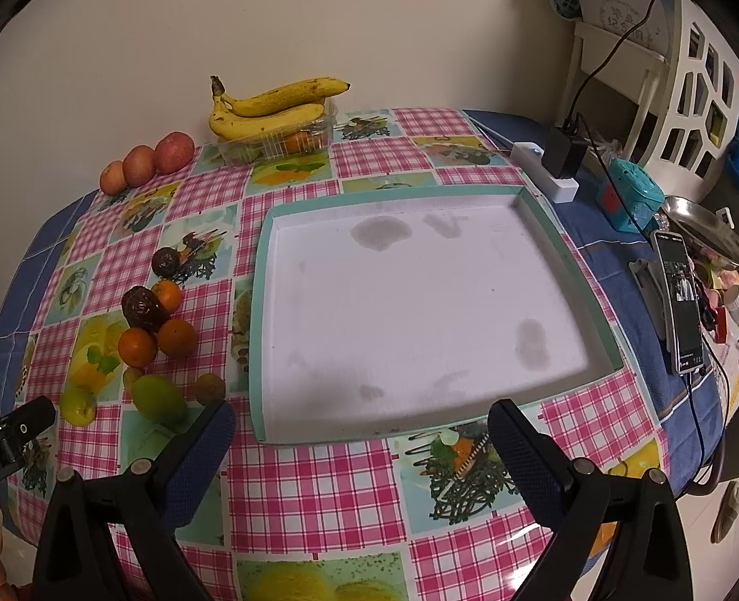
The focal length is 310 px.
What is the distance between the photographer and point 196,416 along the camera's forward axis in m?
0.208

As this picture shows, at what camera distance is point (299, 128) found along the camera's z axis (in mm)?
370

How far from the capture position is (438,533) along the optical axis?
0.502 ft

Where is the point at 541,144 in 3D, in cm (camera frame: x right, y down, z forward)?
(31.6, -29.0, 44.4)

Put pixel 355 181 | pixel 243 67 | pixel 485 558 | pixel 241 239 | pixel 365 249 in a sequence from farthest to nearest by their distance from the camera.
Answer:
pixel 243 67, pixel 355 181, pixel 241 239, pixel 365 249, pixel 485 558

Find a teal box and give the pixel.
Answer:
(631, 196)

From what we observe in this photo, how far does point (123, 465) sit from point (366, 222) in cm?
34.1

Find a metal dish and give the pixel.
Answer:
[710, 231]

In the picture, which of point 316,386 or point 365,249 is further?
point 365,249

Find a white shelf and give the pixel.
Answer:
[699, 87]

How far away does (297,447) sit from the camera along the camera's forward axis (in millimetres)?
197

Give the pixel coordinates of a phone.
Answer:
(680, 300)

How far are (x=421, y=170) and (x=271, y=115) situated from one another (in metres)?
0.238

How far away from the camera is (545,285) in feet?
0.868

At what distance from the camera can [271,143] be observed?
1.227ft

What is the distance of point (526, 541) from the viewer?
0.141 meters

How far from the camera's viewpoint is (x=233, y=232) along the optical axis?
0.323 meters

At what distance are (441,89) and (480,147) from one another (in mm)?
177

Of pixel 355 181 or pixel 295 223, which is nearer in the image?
pixel 295 223

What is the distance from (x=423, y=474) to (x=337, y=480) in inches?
2.32

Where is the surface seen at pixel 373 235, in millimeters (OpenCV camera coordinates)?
(4, -65, 304)
